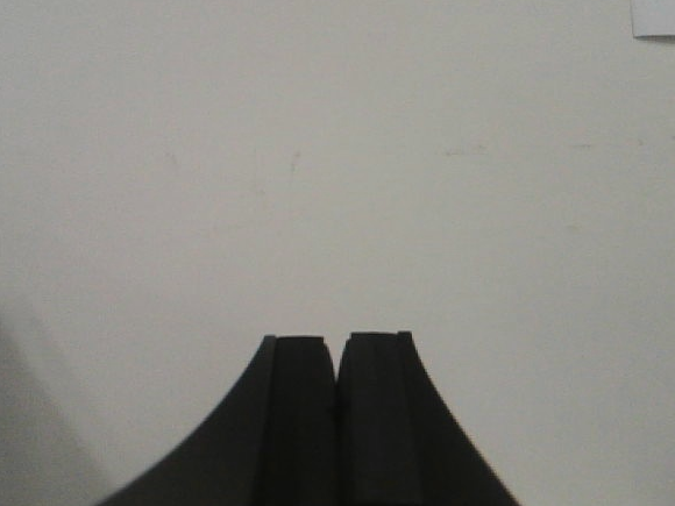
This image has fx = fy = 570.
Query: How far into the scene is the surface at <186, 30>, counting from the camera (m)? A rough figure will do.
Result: The range from the camera to the surface at <186, 30> is 0.81 meters.
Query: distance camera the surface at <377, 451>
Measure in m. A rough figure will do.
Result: The range from the camera to the surface at <377, 451> is 0.08 meters.
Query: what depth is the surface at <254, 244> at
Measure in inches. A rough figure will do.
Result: In this image, the depth of the surface at <254, 244> is roughly 31 inches.
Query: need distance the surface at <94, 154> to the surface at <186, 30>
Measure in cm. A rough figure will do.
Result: Taking depth into account, the surface at <94, 154> and the surface at <186, 30> are 22 centimeters apart.
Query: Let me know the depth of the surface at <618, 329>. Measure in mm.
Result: The surface at <618, 329> is at a depth of 822 millimeters.
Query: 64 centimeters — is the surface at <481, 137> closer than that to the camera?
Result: No.
